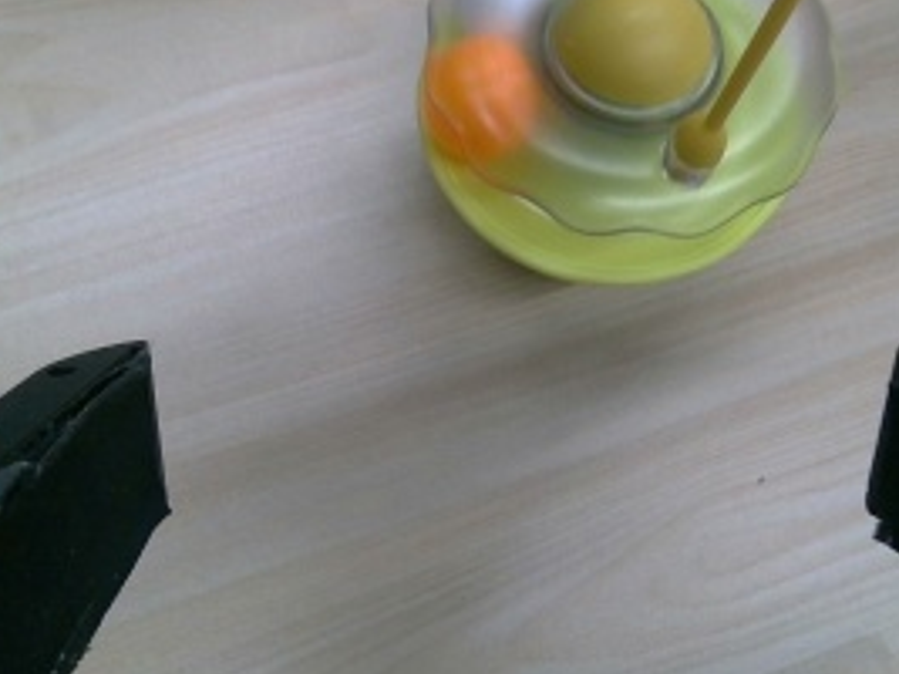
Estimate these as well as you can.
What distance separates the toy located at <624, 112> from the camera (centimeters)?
14.3
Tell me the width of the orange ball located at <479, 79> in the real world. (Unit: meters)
0.024
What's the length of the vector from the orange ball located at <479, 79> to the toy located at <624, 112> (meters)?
0.030
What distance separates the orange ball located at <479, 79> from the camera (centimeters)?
14.8
